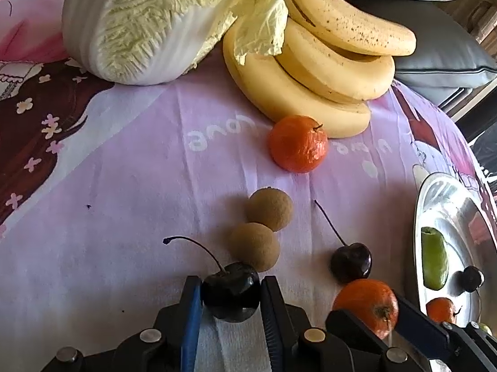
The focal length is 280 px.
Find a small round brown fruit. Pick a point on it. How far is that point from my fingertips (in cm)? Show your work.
Where the fingertips would meet: at (227, 285), depth ≈ 13.1 cm
Small round brown fruit: at (270, 206), depth ≈ 14.6 cm
Forward = object depth − fingertip depth = 14.6 − 13.1 = 1.5 cm
Right of the fingertips ≈ 2.3 cm
Down from the fingertips ≈ -3.9 cm
Straight-line distance = √(forward² + right² + down²) = √(1.5² + 2.3² + (-3.9)²) = 4.8 cm
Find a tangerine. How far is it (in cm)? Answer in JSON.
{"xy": [298, 143], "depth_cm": 16.5}
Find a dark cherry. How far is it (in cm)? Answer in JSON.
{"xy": [230, 291], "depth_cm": 11.5}
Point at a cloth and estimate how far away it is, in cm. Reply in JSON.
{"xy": [31, 186], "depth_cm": 12.2}
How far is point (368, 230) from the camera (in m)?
0.19
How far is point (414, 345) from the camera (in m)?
0.12
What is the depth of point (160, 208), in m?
0.14
